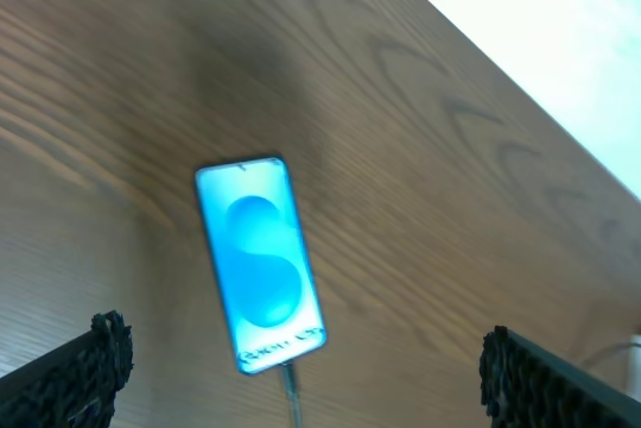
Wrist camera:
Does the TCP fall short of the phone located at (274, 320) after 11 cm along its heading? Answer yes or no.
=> Yes.
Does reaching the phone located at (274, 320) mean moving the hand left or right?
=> Left.
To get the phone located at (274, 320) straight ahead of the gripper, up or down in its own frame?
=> Down.
